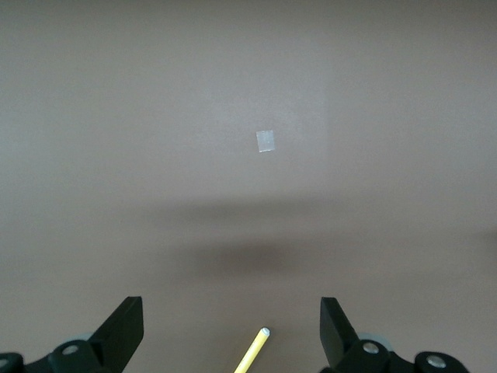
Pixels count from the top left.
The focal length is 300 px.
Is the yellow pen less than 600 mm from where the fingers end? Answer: yep
